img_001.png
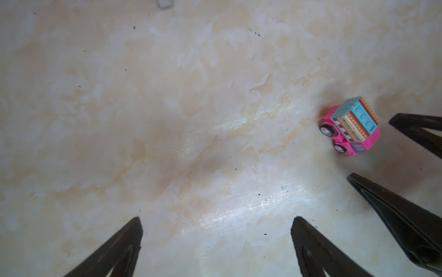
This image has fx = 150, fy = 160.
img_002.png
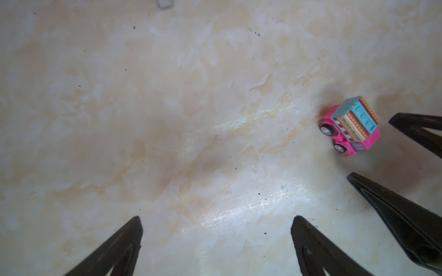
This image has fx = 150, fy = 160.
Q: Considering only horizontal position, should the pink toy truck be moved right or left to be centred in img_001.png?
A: left
